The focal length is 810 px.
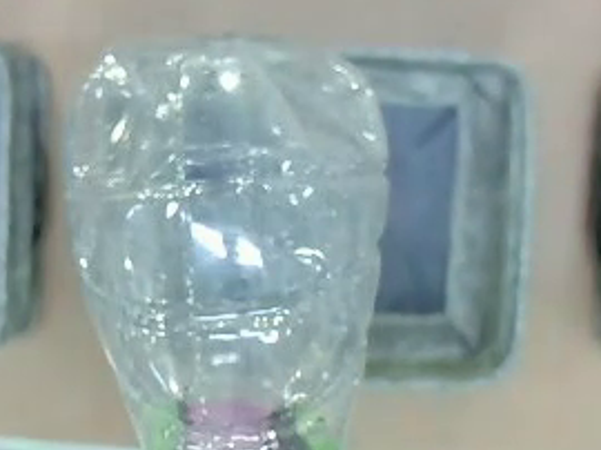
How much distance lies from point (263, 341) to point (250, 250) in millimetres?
13

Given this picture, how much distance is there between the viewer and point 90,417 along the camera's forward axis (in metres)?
0.630

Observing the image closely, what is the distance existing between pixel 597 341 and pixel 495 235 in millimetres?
131

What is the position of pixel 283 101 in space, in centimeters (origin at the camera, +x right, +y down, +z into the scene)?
(-0.2, -1.9, 12.2)

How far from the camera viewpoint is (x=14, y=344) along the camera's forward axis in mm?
625

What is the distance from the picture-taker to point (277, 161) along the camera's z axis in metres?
0.120

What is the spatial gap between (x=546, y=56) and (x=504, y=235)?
5.64 inches

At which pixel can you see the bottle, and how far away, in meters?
(230,270), 0.117 meters

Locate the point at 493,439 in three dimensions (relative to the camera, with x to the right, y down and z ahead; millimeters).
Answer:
(155, 169, 621)

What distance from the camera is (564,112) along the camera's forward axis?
59.2 cm

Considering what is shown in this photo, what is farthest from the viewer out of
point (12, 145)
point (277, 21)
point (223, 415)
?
point (277, 21)

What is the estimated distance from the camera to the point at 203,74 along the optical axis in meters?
0.123

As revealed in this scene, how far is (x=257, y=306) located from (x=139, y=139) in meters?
0.031

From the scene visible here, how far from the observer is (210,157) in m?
0.119

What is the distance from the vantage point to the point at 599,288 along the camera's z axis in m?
0.605

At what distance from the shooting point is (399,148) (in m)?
0.593

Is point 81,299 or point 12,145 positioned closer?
point 12,145

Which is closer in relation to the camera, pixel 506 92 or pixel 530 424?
pixel 506 92
